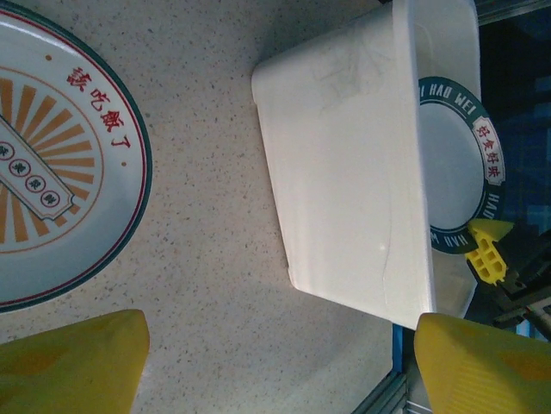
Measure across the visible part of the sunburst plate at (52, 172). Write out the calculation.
True span ≈ 16.4 cm
Edge pixels: (75, 38), (75, 286)
Span in the image = 286 - 38 = 248 px
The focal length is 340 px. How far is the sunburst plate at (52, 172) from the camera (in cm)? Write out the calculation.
Distance = focal length × true span / span in the image = 340 × 16.4 / 248 = 22.5 cm
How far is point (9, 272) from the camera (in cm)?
20.3
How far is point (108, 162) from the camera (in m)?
0.246
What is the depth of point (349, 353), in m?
0.540
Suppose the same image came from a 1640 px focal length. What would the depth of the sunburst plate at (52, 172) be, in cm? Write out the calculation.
Distance = focal length × true span / span in the image = 1640 × 16.4 / 248 = 108.5 cm
